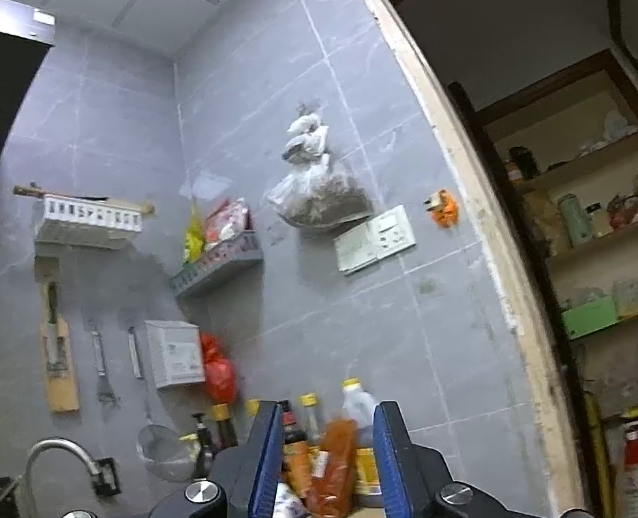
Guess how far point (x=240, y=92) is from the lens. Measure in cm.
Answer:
117.1
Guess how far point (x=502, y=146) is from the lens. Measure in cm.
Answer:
201.3
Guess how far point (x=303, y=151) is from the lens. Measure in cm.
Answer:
87.9
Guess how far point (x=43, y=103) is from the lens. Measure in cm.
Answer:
94.3
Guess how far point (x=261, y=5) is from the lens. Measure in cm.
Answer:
118.2
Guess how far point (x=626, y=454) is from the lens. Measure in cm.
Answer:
113.5
